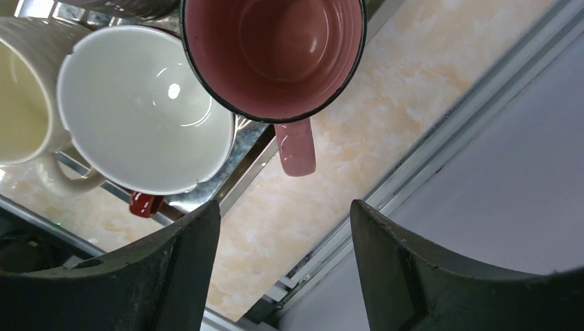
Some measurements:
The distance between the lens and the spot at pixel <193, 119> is 0.228 metres.
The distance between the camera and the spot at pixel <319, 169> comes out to 0.292 metres.
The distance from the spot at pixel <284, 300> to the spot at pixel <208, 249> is 0.292 metres.
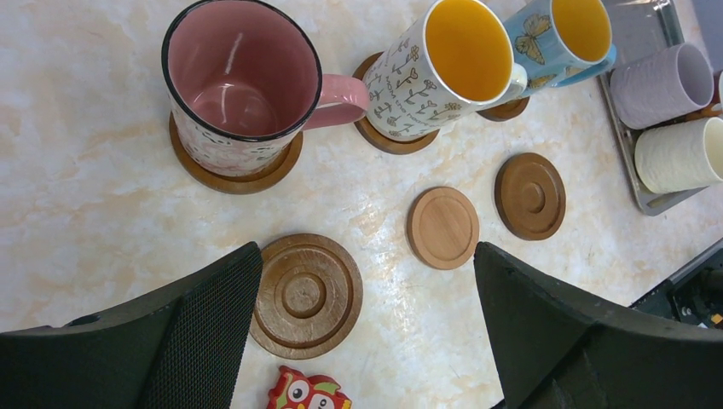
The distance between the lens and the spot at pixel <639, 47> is 0.599 metres.
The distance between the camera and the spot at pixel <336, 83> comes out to 0.237 metres.
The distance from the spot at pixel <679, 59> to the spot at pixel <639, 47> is 0.126 metres.
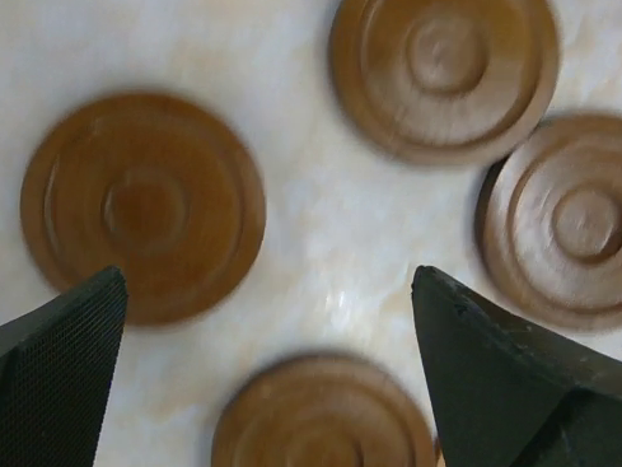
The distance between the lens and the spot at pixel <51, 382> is 0.095 metres.
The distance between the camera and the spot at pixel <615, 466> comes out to 0.067 metres.
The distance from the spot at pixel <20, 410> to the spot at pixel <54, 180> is 0.174 metres.
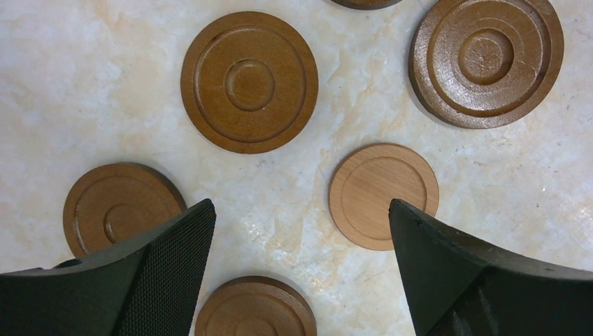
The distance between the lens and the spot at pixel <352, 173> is 0.245 metres.
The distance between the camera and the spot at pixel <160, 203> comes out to 0.252 metres.
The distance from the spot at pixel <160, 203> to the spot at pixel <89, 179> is 0.064 metres.
